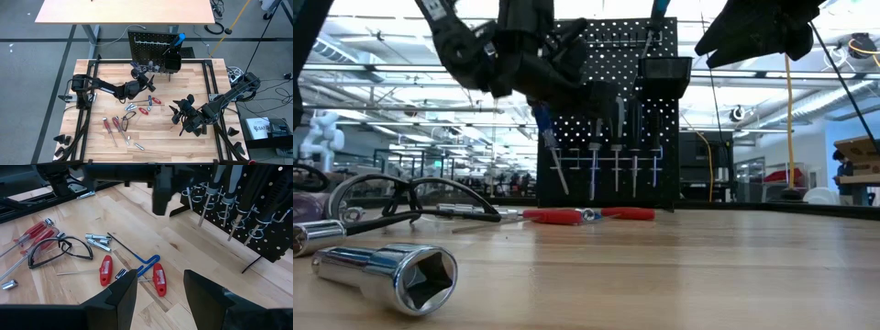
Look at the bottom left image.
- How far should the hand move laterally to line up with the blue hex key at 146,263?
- left: 1.2 centimetres
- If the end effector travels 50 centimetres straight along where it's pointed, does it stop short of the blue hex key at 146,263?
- no
